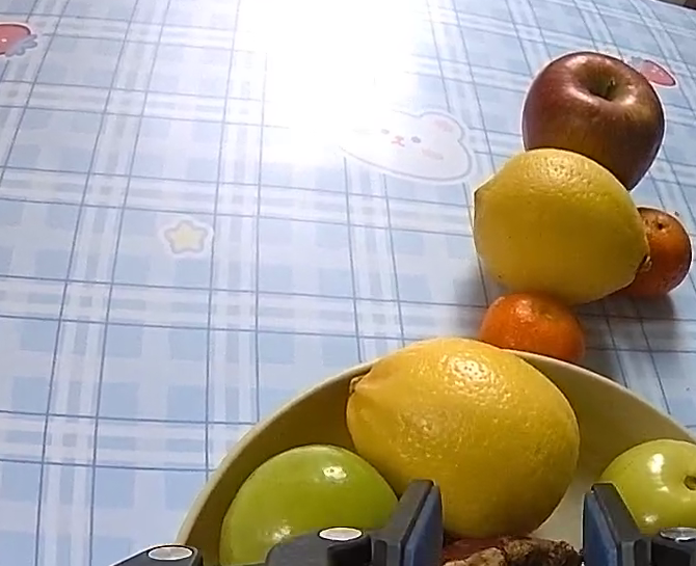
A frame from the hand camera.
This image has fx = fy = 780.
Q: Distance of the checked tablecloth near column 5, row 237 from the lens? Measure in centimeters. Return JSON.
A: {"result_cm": 26.0}
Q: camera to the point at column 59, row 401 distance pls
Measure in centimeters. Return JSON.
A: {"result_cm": 22.9}
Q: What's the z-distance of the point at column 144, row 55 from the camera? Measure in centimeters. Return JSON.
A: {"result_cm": 33.1}
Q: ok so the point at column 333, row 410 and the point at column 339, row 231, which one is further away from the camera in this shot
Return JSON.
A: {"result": "point at column 339, row 231"}
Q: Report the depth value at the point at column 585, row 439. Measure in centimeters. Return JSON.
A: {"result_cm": 23.4}
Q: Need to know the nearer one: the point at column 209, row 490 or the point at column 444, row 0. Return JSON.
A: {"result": "point at column 209, row 490"}
